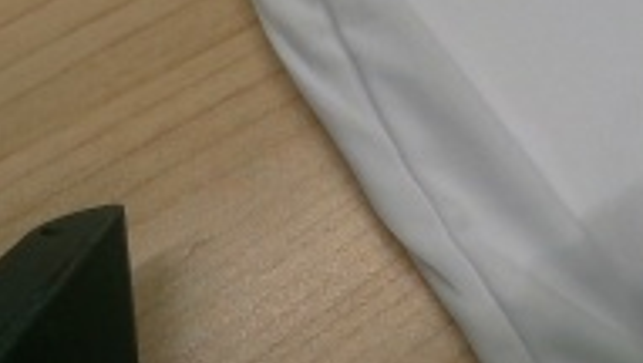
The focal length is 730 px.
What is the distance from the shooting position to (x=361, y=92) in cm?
12.0

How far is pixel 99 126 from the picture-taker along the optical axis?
118 millimetres

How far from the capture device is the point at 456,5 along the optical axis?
126 mm

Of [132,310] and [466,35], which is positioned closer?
[132,310]

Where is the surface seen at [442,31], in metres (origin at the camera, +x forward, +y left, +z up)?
(0.124, -0.021, 0.025)

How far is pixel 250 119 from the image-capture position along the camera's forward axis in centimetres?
11.9

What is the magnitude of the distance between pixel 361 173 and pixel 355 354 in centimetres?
2.8

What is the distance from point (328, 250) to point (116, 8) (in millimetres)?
56

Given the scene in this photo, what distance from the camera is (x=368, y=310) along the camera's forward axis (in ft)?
0.351

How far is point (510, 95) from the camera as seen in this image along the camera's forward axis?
12.0 cm

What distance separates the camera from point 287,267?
0.110 meters

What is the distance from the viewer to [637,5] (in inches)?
5.02

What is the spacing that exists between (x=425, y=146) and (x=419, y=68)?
0.046ft

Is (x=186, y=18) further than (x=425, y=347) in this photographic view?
Yes

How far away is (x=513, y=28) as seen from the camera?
0.125m

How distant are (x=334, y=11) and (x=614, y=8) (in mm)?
49

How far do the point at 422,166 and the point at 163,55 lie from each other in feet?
0.154

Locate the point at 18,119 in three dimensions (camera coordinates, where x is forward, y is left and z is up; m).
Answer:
(0.119, 0.049, 0.010)

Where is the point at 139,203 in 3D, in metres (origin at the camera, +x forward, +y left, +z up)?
(0.113, 0.028, -0.003)
